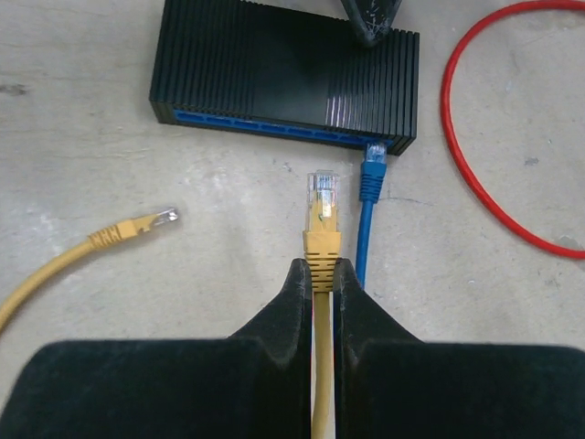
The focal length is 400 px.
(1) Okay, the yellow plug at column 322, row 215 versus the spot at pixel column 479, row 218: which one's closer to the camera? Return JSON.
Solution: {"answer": "yellow plug at column 322, row 215"}
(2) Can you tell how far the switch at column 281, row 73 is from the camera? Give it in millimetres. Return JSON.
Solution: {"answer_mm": 212}
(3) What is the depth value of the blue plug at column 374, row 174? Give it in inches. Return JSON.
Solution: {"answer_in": 8.5}
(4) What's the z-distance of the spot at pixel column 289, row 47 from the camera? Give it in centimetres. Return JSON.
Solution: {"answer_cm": 21.5}
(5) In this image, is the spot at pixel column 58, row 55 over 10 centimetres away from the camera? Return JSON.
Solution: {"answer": true}
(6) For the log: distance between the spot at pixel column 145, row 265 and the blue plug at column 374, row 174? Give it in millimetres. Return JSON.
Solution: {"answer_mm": 131}
